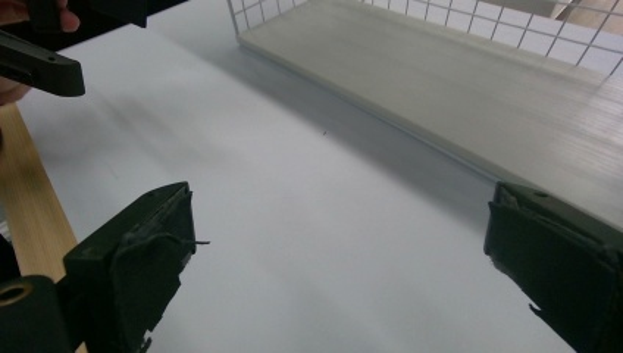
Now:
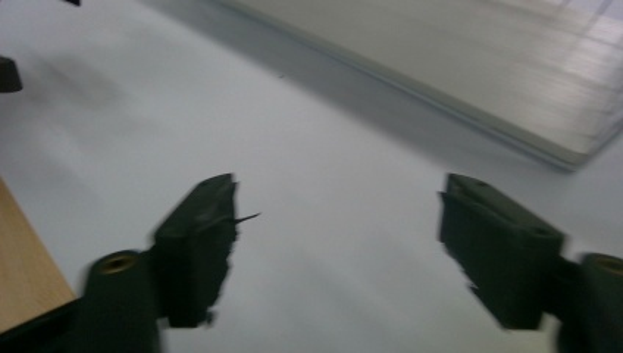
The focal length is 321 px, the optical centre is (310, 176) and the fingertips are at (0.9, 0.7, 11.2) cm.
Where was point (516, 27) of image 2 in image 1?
[560, 95]
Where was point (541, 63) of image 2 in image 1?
[589, 135]
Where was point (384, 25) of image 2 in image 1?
[426, 88]
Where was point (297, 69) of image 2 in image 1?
[340, 126]
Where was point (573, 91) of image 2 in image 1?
out of view
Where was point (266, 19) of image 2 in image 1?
[313, 78]
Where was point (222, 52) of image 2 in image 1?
[270, 105]
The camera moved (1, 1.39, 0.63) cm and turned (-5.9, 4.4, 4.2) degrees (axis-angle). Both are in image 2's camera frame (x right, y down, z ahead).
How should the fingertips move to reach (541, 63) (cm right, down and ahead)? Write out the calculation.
Same point in image 1: (589, 135)
Lens distortion: small
Corrected for the turn = (589, 135) rotated by (5.9, -4.4, -4.2) degrees = (549, 86)
Disparity in y = 86 - 63 = 23 px
Pixels from centre = 86 - 176 = -90 px
Depth = (focal length · move down - pixels from centre · move ahead) / disparity = (321 · 1.39 - (-90) · 0.63) / 23 = (446.19 - (-56.7)) / 23 = 502.89 / 23 = 21.9 cm
Right of the camera = (x - centre x) · depth / focal length = (541 - 310) · 21.9 / 321 = 15.8 cm
Down from the camera = (y - centre y) · depth / focal length = (63 - 176) · 21.9 / 321 = -7.7 cm
Offset = (right, down, depth) - fingertips = (15.8, -7.7, 21.9) - (0.9, 0.7, 11.2) = (14.9, -8.4, 10.7) cm
Between the fingers? no
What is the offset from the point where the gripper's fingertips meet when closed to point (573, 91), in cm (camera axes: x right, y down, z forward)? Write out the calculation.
Same point in image 1: out of view, so can't triangulate
Estimated depth ≈ 21.0 cm
Right of the camera ≈ 17.4 cm
Down from the camera ≈ -5.6 cm
Offset = (right, down, depth) - fingertips = (17.4, -5.6, 21.0) - (0.9, 0.7, 11.2) = (16.5, -6.3, 9.8) cm
Between the fingers? no
